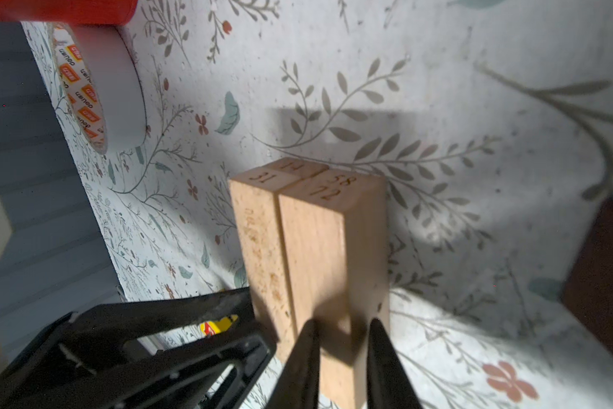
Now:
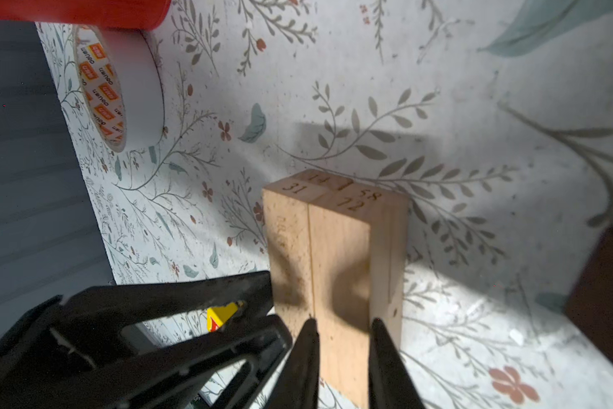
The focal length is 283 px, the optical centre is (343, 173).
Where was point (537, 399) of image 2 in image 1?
[536, 397]
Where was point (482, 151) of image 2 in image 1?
[459, 122]
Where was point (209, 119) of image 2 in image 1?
[187, 113]
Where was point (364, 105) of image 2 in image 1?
[334, 82]
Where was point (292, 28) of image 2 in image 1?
[255, 5]
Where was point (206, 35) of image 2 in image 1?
[175, 23]
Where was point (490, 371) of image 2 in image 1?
[484, 366]
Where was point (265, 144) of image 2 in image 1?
[241, 134]
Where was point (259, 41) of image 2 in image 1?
[225, 23]
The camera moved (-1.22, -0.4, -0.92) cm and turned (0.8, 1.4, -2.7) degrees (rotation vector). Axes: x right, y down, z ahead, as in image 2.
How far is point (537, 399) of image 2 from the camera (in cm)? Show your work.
Match in image 1: (536, 397)
Lens distortion: small, but non-square pixels can throw off triangulation
Depth ≈ 9.6 cm
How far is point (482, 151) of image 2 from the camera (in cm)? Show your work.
Match in image 1: (459, 122)
Lens distortion: small
Corrected for the turn = (459, 122) rotated by (-0.8, -1.4, 2.7) degrees = (453, 132)
Shift in x = 453 − 482 = -29 px
Pixels from centre = 453 − 343 = 110 px
Depth = (focal length × move right − pixels from centre × move ahead) ÷ shift = (283 × (-1.22) − 110 × (-0.92)) ÷ (-29) = (-345.26 − (-101.2)) ÷ (-29) = -244.06 ÷ (-29) = 8.4 cm
